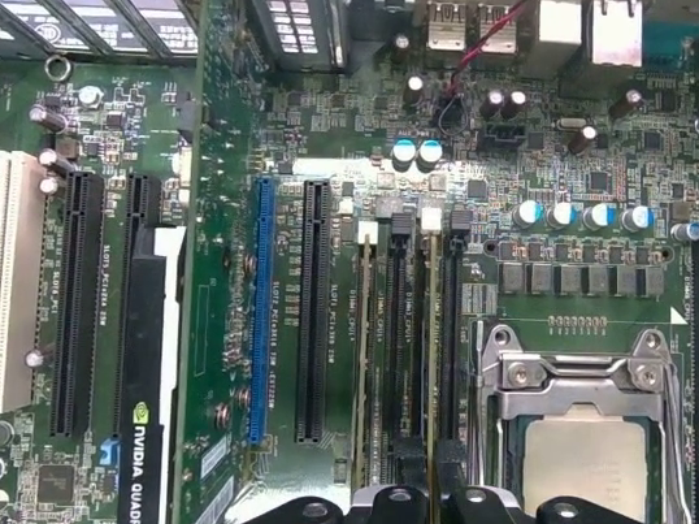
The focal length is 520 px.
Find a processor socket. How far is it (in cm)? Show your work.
Location: (580, 431)
Endpoints: (473, 426), (681, 434)
Size in pixels = sqrt((681 - 473)**2 + (434 - 426)**2) = 208 px
Real size ~ 7.5 cm
Depth = focal length * real size / size in pixels = 520 * 7.5 / 208 = 18.8 cm
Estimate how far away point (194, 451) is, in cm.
11.8
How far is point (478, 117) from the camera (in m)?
0.190
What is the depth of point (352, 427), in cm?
17.8
